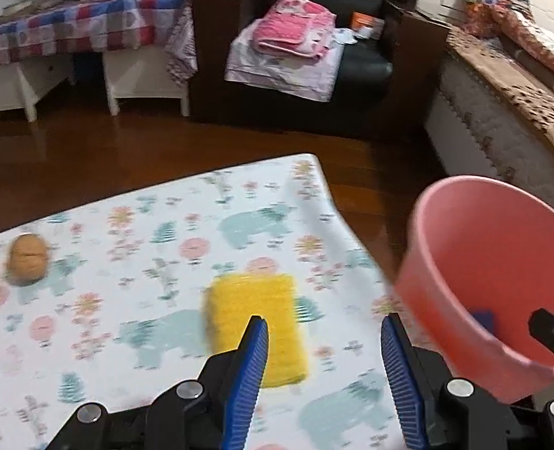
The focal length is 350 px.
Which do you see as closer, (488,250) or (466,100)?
(488,250)

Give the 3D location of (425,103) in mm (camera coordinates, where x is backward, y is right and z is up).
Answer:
(-1172, 544, 466)

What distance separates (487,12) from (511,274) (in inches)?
55.40

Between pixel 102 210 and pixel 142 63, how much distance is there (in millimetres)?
1220

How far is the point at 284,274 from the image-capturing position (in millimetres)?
262

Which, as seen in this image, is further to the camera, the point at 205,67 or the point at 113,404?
the point at 205,67

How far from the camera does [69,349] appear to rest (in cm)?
20.1

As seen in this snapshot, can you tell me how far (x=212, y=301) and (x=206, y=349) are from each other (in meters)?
0.033

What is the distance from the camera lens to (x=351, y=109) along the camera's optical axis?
4.021 feet

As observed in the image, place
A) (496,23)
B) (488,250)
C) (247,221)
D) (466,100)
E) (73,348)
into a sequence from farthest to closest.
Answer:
1. (496,23)
2. (466,100)
3. (488,250)
4. (247,221)
5. (73,348)

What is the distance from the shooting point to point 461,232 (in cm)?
34.7

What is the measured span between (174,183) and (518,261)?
15.00 inches

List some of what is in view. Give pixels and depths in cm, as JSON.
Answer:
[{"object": "yellow sponge", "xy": [278, 311], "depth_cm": 22.6}, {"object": "table", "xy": [46, 362], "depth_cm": 19.1}, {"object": "black armchair", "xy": [324, 22], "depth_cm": 116.4}]

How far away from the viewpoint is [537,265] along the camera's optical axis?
1.021 feet

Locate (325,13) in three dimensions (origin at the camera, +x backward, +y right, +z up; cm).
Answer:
(-121.3, 16.8, 85.5)

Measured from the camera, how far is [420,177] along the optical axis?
1.196 metres

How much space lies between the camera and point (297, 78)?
111.2 cm

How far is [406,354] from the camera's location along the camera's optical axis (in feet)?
0.285
